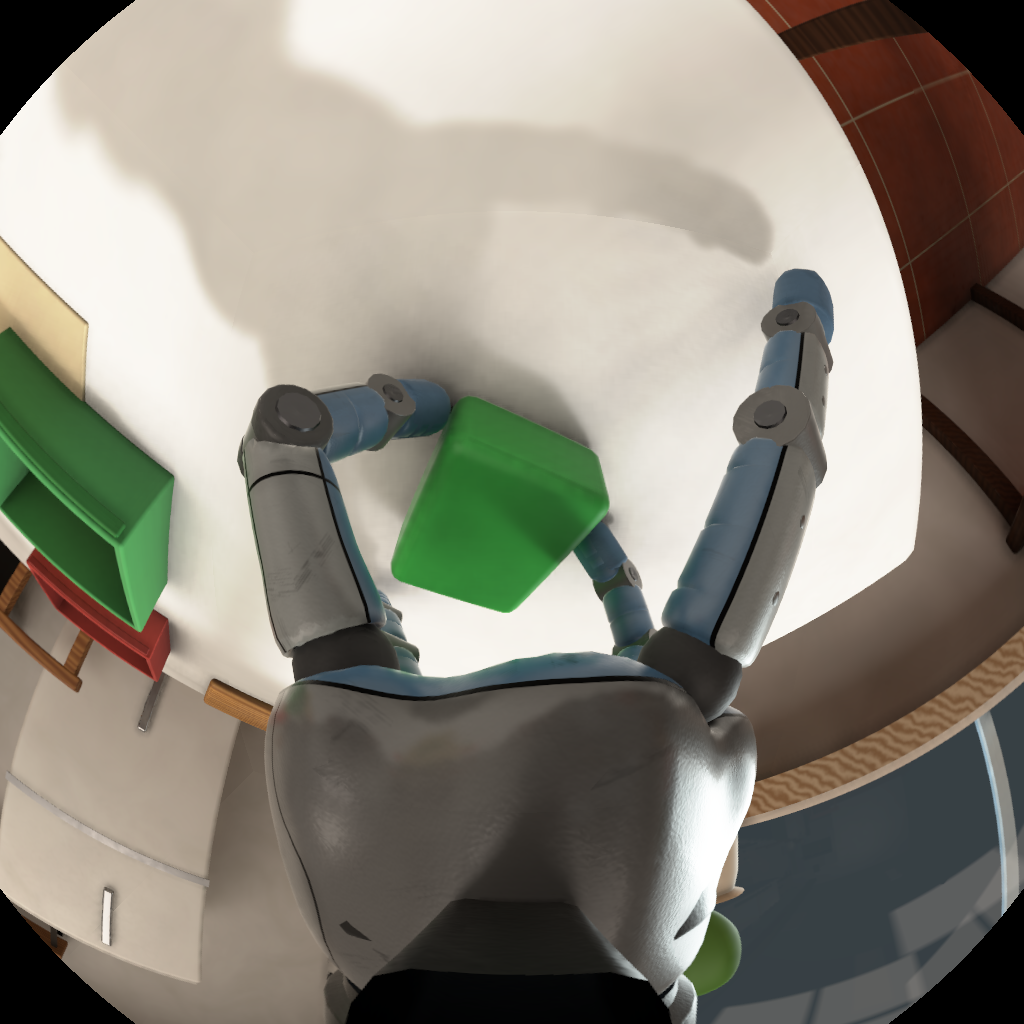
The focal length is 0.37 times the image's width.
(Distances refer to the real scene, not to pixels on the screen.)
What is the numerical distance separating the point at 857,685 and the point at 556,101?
3.255 ft

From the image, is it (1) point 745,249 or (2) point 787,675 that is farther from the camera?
(2) point 787,675

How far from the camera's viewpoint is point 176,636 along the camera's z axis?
264mm

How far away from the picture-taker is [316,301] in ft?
0.277

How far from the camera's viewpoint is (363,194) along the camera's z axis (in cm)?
6.6

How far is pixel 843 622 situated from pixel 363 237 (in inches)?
40.42

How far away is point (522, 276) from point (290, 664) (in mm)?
314

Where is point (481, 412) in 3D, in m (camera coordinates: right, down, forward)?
(-0.008, -0.026, 0.097)

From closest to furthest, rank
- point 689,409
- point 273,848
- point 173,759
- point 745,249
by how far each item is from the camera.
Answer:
point 745,249
point 689,409
point 173,759
point 273,848

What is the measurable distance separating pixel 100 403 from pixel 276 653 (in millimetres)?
221

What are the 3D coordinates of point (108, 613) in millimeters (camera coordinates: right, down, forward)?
(-346, 87, 188)

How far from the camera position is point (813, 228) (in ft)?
0.201

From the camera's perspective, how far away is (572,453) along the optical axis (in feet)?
0.347

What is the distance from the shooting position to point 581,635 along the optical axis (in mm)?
200

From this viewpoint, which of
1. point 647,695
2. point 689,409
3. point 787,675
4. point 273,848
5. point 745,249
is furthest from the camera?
point 273,848

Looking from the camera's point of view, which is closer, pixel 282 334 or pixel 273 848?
pixel 282 334

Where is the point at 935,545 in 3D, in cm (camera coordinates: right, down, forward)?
(98.5, 7.8, 49.2)

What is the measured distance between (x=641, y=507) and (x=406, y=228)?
117mm

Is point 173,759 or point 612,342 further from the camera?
point 173,759

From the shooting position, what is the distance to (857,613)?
0.605 meters

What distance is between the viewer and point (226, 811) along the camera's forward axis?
115.4cm

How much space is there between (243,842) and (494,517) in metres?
2.441

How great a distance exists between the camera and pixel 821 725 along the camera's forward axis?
0.543 meters
